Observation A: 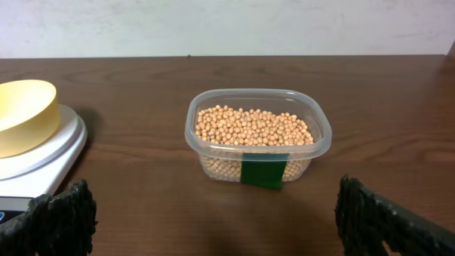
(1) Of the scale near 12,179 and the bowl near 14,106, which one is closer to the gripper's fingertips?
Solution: the scale
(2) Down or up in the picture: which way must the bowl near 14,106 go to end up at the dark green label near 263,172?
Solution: down
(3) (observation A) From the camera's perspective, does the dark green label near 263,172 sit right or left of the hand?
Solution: right
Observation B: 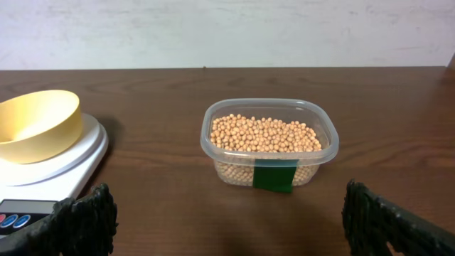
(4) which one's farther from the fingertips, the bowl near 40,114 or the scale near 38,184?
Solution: the bowl
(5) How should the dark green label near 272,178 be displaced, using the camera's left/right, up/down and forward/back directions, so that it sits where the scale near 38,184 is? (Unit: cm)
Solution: 29 cm left, 1 cm down, 1 cm forward
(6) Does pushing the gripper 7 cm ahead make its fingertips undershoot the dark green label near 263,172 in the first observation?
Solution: yes
